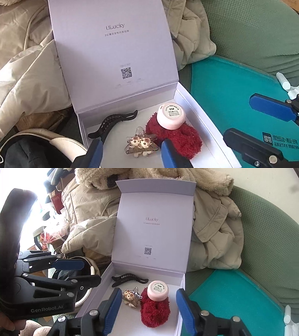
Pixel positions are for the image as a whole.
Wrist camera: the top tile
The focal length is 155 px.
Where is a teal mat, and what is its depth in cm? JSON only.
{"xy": [230, 94], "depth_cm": 38.3}
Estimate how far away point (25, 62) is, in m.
0.192
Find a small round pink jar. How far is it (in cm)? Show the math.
Position in the image: (171, 115)
Edge pixels: (160, 106), (180, 126)
Span in pixels = sqrt((180 - 160)**2 + (126 - 106)**2) = 28 px
Physical span ~ 5.0 cm
Depth = focal length * physical span / span in pixels = 155 * 5.0 / 28 = 27.7 cm
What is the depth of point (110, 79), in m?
0.282
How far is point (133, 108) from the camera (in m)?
0.332
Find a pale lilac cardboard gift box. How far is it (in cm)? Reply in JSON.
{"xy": [207, 124], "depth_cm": 26.9}
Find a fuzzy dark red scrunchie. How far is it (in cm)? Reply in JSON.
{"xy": [181, 136], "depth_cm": 24.6}
